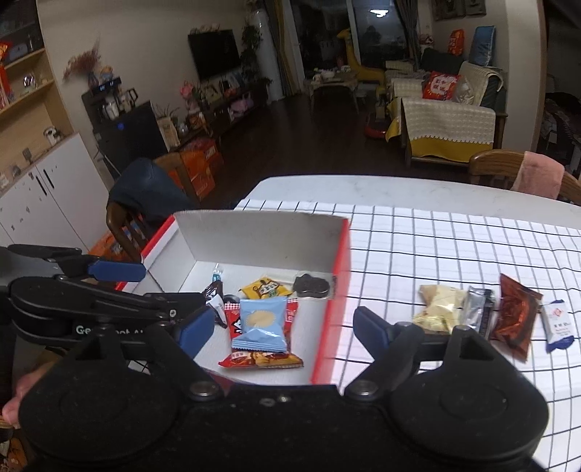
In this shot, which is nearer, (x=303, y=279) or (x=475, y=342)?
(x=475, y=342)

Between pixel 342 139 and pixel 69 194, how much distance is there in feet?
7.938

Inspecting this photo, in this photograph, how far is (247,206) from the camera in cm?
58.6

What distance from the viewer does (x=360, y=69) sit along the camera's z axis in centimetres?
364.4

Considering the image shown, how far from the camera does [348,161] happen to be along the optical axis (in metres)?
2.139

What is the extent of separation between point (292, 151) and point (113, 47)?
210.5 centimetres

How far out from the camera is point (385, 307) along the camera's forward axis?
34.9cm

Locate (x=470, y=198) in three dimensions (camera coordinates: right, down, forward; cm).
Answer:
(39.3, -10.3, 47.3)

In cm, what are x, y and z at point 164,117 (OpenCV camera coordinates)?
(-121.0, -130.2, 229.7)

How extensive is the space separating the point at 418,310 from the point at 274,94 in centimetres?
470.2

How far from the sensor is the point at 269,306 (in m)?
0.337

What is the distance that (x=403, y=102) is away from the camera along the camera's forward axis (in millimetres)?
1541

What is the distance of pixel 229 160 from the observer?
2632 millimetres

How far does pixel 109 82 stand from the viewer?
162.4cm

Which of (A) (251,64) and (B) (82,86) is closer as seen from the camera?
(B) (82,86)

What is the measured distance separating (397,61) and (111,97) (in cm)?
415.6

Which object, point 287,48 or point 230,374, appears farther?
point 287,48
